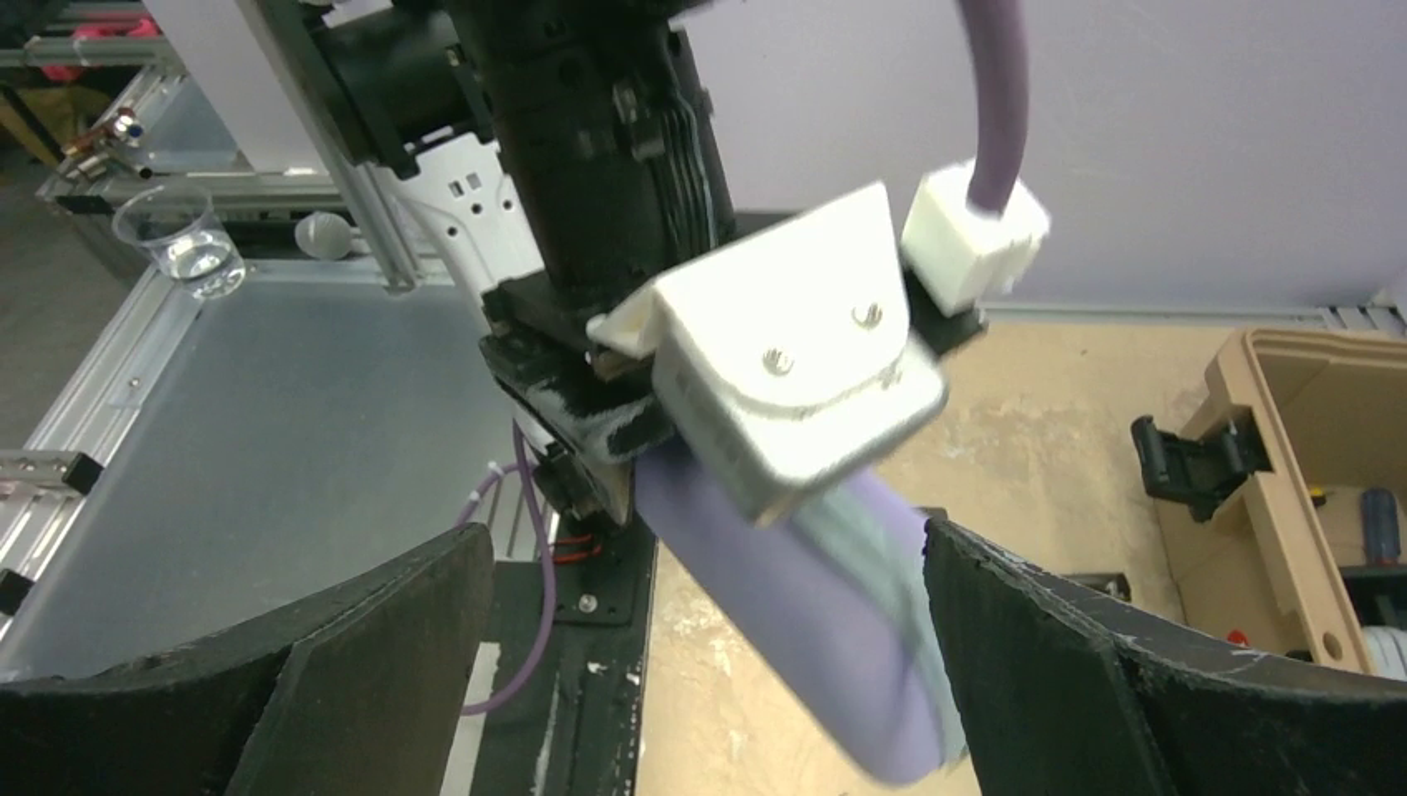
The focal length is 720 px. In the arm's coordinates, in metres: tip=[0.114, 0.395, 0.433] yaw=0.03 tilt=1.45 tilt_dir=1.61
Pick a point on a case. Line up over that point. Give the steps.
Case: at (813, 630)
Spot straight below the gripper: (707, 535)
Offset right in the image ≈ 0.025 m
Offset up in the image ≈ -0.006 m
Image right, in the arm's axes = (cos(yaw), sin(yaw)) = (cos(0.03), sin(0.03)) = (1.000, 0.030)
Image up, in the arm's axes = (-sin(yaw), cos(yaw)) = (-0.030, 1.000)
Move = offset right × image right + offset up × image up = 0.025 × (1.000, 0.030) + (-0.006) × (-0.030, 1.000) = (0.025, -0.005) m
New position = tip + move = (0.114, 0.395) + (0.025, -0.005) = (0.139, 0.390) m
Length of the move = √(0.025² + (-0.005)²) = 0.025 m
Lined up before the move (within 0.02 m)? 0.025 ≥ 0.02, so no
